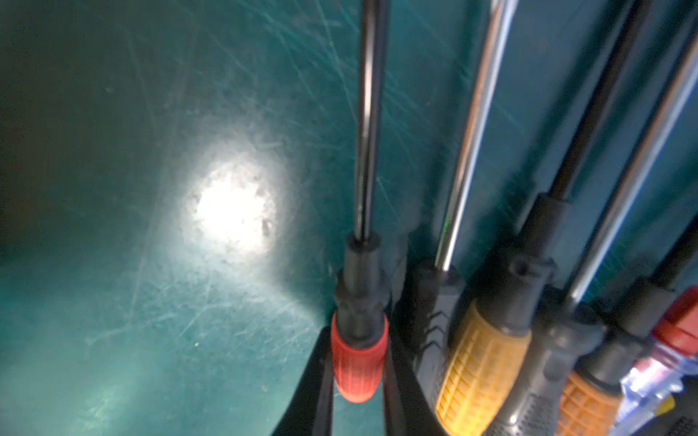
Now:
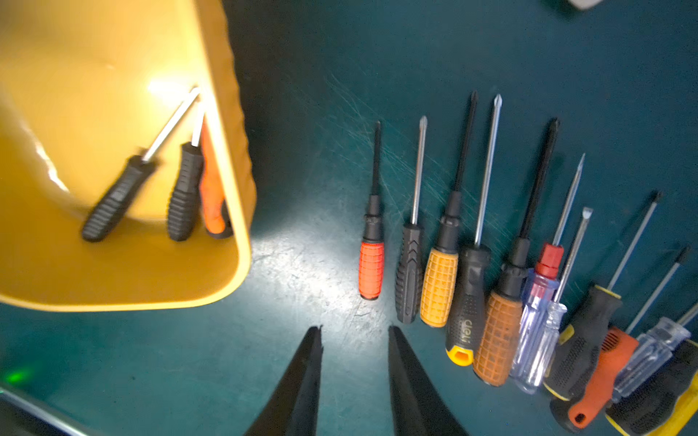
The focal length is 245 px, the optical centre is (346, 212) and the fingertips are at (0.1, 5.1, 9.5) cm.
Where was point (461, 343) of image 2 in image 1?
out of view
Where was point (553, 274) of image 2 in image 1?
[693, 347]
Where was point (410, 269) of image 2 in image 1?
[429, 360]
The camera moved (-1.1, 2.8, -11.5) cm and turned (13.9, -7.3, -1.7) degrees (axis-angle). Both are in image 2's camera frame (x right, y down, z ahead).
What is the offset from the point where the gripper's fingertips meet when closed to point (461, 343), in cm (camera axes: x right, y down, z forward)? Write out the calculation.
Same point in image 1: out of view, so can't triangulate
Depth ~ 17.9 cm
Right of the camera ~ 8.4 cm
Down from the camera ~ 9.0 cm
From the fingertips = (right, down, depth) - fingertips = (8.4, 9.0, 17.9) - (0.1, 5.1, 9.5) = (8.3, 3.9, 8.4) cm
Between the fingers? no
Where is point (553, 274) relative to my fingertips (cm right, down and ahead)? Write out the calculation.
Same point in image 1: (693, 347)
Lens distortion: small
With the camera's turn undone = (693, 347) rotated by (-13.9, 7.3, 1.7) degrees = (913, 513)
Shift in x = 913 - 553 = 360 px
Pixels from centre = 913 - 346 = 567 px
Depth = (focal length * move right - pixels from centre * move ahead) / shift = (245 * (-1.1) - 567 * (-11.5)) / 360 = (-269.5 - (-6520.5)) / 360 = 6251 / 360 = 17.4 cm
Right of the camera ~ 14.7 cm
Down from the camera ~ 4.1 cm
From the fingertips = (right, down, depth) - fingertips = (14.7, 4.1, 17.4) - (0.1, 5.1, 9.5) = (14.6, -1.0, 7.9) cm
Between the fingers? no
